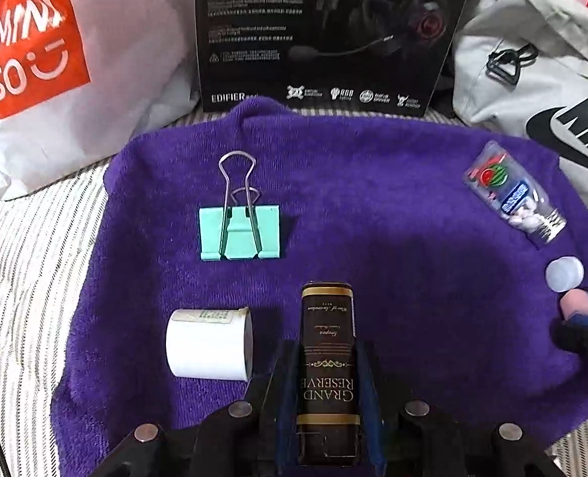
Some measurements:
From where the picture was taken, the point at <103, 134> is about 18.9 centimetres away.
Measured from the camera, the farther of the point at <405, 94> and the point at <343, 437> is the point at <405, 94>.
The 3D distance between the point at <405, 94> and the point at <471, 333> comes to 21.5 centimetres.
The camera depth at the point at <471, 333> is 13.7 centimetres.
Going straight from the point at <103, 134> to the point at <343, 437> covers 23.6 centimetres.
As the crow flies, the point at <338, 209> to the point at <514, 101> is 20.3 centimetres.
The point at <338, 209> is at a depth of 18.2 centimetres.
